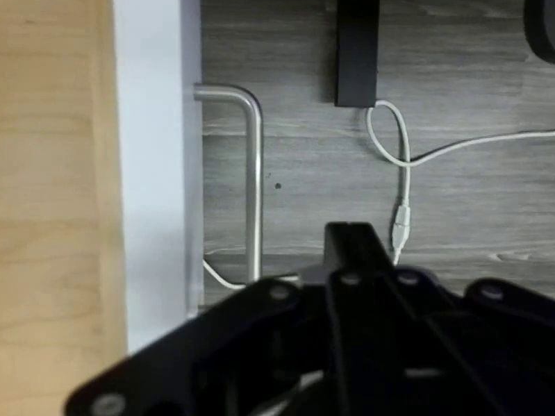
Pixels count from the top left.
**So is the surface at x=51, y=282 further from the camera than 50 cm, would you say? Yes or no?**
No.

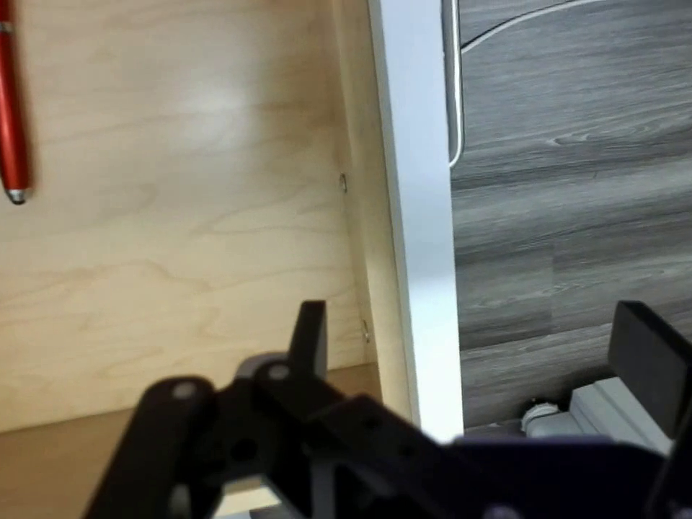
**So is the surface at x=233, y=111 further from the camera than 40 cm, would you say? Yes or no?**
No.

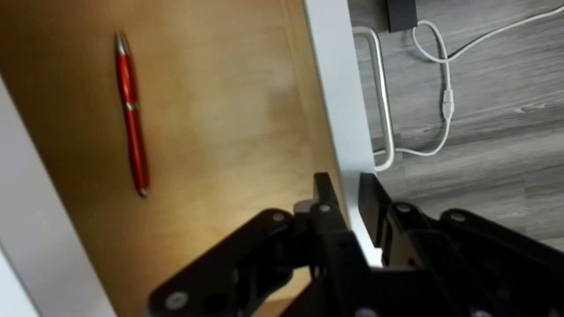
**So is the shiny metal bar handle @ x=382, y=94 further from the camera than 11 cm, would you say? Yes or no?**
Yes.

